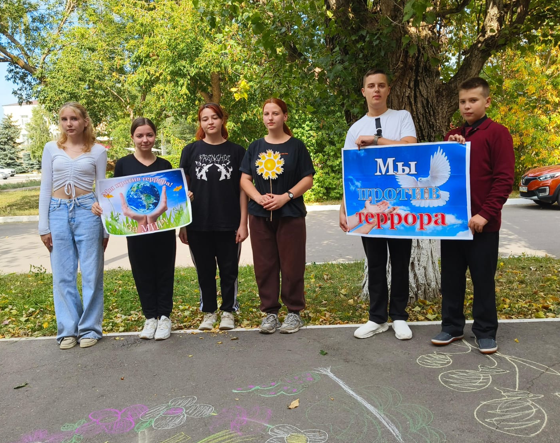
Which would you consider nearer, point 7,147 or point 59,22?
point 59,22

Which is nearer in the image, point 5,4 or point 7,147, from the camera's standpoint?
point 5,4

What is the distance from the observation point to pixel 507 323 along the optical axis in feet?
15.2

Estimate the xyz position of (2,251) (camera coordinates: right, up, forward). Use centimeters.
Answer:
(-637, -69, 1086)

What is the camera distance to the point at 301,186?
4.36m

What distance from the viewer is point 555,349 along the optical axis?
396 centimetres

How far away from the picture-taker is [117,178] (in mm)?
4404

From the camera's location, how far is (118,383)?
142 inches

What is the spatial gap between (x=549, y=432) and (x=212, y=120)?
348cm

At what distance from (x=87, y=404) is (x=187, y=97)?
58.1 ft

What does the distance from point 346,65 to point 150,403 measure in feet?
12.5

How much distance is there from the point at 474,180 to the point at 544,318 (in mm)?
1893

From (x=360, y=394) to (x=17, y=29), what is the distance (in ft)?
75.9

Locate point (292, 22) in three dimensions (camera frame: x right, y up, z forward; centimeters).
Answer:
(14, 241, 585)

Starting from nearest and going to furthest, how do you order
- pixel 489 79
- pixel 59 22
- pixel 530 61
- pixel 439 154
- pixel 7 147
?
pixel 439 154, pixel 489 79, pixel 530 61, pixel 59 22, pixel 7 147

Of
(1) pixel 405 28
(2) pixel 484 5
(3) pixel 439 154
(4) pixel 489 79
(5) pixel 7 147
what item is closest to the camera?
(3) pixel 439 154

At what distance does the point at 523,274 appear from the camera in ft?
23.0

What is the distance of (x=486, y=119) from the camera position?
3904 millimetres

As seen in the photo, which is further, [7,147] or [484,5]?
[7,147]

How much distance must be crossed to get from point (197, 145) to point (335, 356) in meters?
2.29

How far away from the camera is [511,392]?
3270 millimetres

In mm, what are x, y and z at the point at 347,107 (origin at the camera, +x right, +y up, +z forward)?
(762, 1292, 5478)

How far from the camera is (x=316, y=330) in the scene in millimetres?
4577
